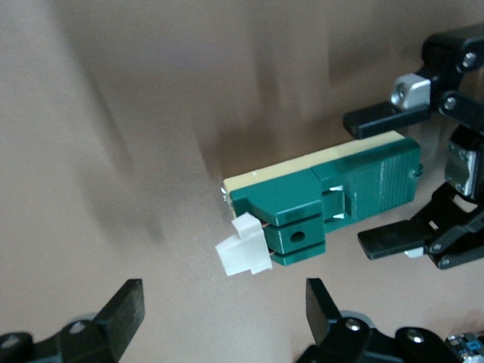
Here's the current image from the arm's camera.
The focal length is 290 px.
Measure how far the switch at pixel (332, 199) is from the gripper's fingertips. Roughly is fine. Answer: about 82 mm
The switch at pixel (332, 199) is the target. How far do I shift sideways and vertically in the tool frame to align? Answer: 64 mm right, 48 mm up
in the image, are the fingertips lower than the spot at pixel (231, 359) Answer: no
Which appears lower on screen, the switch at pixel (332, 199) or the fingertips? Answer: the fingertips
